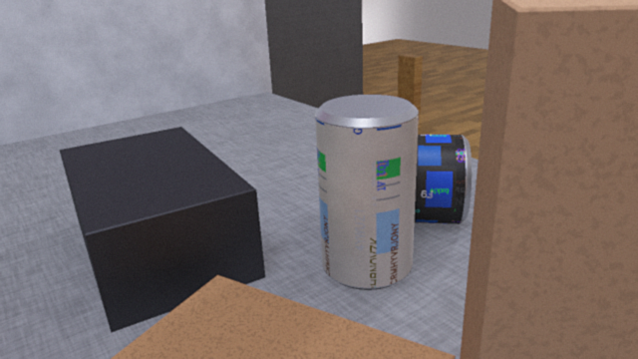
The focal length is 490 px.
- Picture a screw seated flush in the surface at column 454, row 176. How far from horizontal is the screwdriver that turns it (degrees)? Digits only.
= 28
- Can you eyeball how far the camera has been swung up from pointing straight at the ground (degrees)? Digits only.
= 67
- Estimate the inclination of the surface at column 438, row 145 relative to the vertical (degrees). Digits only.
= 71
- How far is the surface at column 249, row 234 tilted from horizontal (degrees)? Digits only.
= 90
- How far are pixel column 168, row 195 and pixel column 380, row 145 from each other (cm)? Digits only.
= 14
